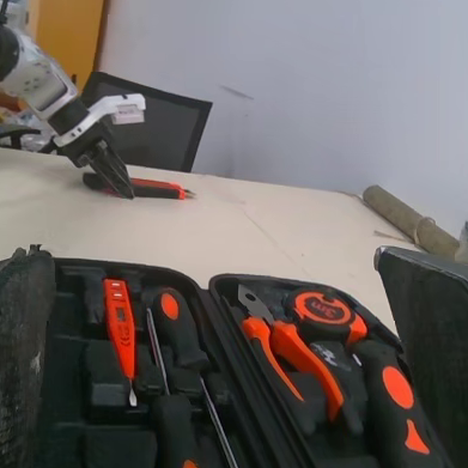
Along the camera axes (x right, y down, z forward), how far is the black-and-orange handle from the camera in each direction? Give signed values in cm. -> (-0.7, 6.4, 33.1)
